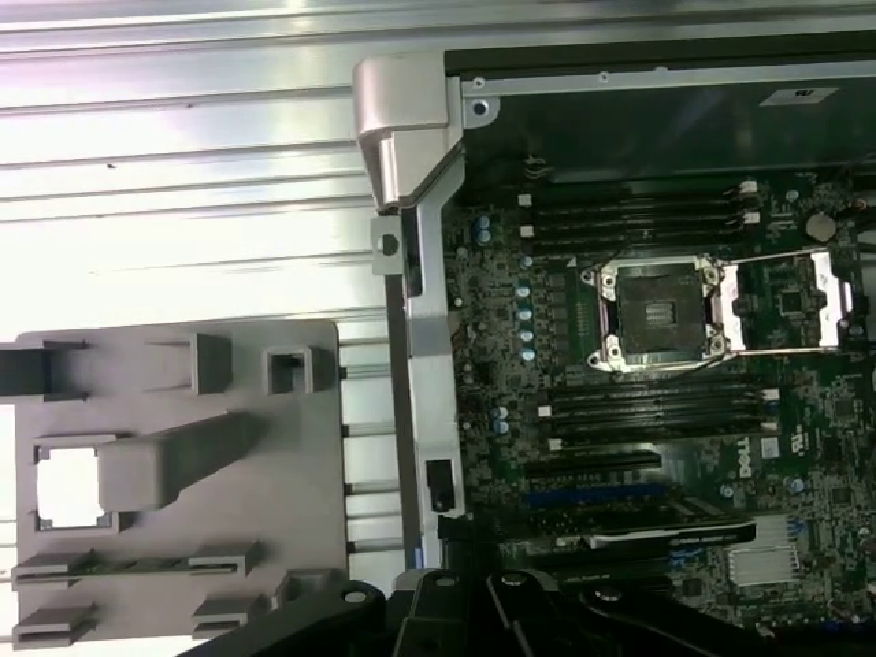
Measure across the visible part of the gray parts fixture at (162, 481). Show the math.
True size ≈ 21.8 cm
Edges: (18, 490), (342, 472)
Size in the image = sqrt((342 - 18)^2 + (490 - 472)^2) = 324 px
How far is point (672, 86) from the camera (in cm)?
21.6
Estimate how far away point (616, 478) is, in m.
0.357
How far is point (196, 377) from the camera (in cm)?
32.9
